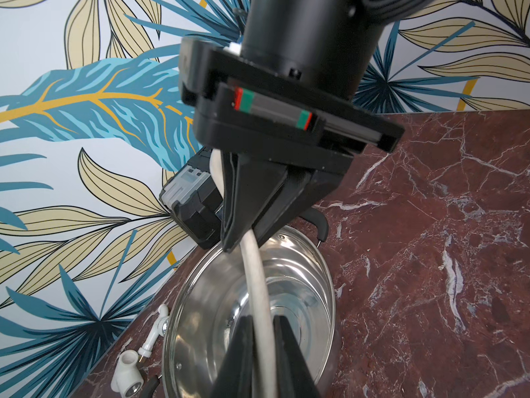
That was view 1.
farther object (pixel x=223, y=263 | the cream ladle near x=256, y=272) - pixel x=223, y=263
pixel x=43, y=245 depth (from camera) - 45 cm
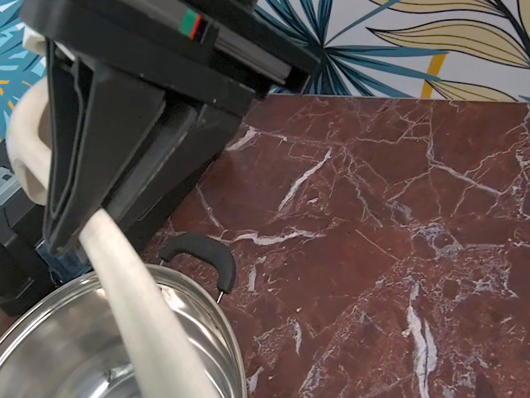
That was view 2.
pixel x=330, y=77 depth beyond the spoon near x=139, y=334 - 68 cm
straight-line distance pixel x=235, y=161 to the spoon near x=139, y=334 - 57 cm
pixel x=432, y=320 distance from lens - 41 cm
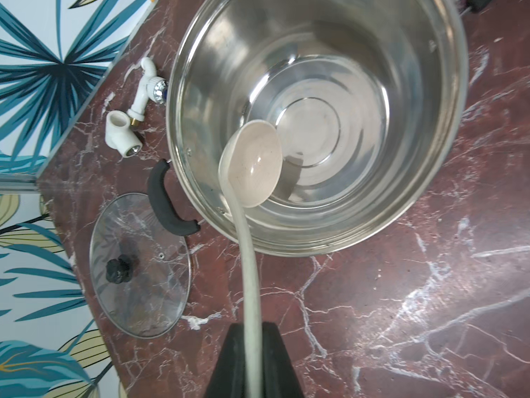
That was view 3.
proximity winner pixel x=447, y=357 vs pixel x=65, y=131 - pixel x=447, y=357
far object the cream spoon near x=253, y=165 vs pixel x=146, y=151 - pixel x=146, y=151
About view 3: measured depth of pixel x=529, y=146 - 25 cm
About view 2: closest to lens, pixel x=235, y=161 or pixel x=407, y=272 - pixel x=407, y=272
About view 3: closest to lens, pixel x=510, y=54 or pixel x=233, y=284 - pixel x=510, y=54
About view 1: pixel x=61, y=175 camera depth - 45 cm
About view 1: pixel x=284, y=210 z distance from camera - 11 cm
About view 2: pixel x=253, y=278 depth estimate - 48 cm
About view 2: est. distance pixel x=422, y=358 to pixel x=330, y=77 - 51 cm
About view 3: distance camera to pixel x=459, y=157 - 27 cm
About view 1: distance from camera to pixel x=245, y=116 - 7 cm
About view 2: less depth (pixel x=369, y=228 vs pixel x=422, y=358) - pixel x=422, y=358
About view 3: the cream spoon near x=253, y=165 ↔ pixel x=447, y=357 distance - 29 cm
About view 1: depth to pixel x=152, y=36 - 50 cm
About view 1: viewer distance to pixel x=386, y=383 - 28 cm
